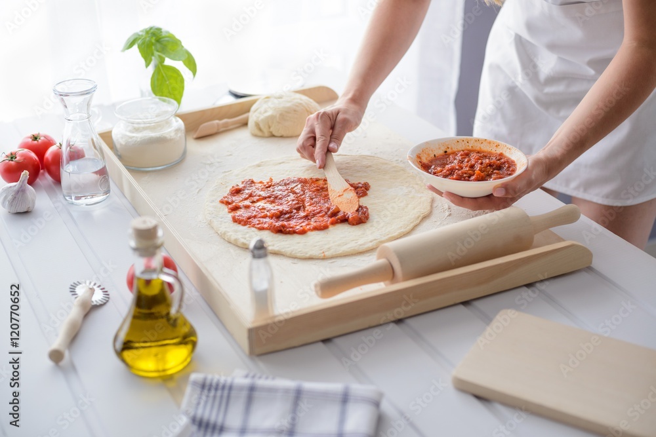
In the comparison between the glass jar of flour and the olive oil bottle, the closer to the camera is the olive oil bottle.
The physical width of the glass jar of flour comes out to 0.12 meters.
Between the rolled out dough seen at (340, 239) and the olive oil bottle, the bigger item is the rolled out dough.
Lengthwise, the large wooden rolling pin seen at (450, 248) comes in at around 0.38 meters.
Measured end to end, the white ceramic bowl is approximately 0.18 meters.
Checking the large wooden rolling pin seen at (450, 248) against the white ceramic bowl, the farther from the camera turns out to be the white ceramic bowl.
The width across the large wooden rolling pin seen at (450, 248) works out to 0.06 meters.
